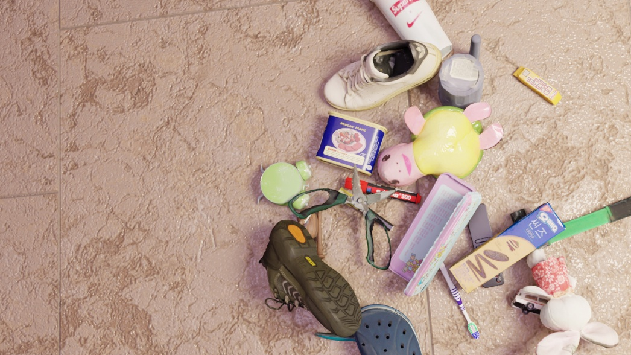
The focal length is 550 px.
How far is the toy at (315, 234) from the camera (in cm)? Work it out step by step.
Opposite edges: (301, 219), (324, 257)
True span parallel to the image plane ≈ 8.4 cm
Apparent span = √((324 - 301)² + (257 - 219)²) = 44 px
Distance = focal length · true span / apparent span = 550 · 8.4 / 44 = 105.0 cm
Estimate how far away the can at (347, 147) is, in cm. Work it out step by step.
Opposite edges: (323, 134), (379, 152)
True span parallel to the image plane ≈ 11.2 cm
Apparent span = √((379 - 323)² + (152 - 134)²) = 59 px
Distance = focal length · true span / apparent span = 550 · 11.2 / 59 = 104.4 cm
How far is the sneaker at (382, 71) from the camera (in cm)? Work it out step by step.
Opposite edges: (326, 102), (435, 47)
True span parallel to the image plane ≈ 22.1 cm
Apparent span = √((435 - 326)² + (102 - 47)²) = 122 px
Distance = focal length · true span / apparent span = 550 · 22.1 / 122 = 99.6 cm
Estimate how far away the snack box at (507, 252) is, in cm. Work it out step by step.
Opposite edges: (457, 282), (557, 215)
True span parallel to the image plane ≈ 20.9 cm
Apparent span = √((557 - 457)² + (282 - 215)²) = 120 px
Distance = focal length · true span / apparent span = 550 · 20.9 / 120 = 95.8 cm
